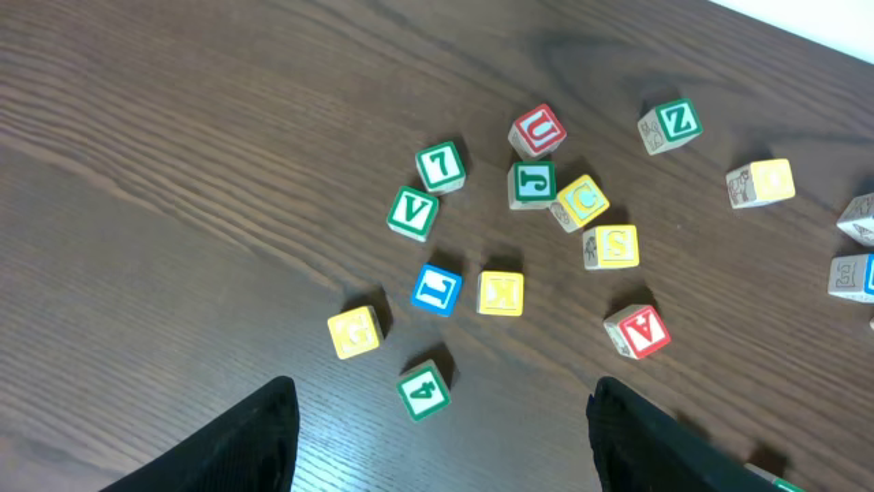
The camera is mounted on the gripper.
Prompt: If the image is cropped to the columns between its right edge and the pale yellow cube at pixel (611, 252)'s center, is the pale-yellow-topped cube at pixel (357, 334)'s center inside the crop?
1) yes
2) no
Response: 2

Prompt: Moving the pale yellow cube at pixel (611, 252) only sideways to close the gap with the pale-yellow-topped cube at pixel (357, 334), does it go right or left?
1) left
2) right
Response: 1

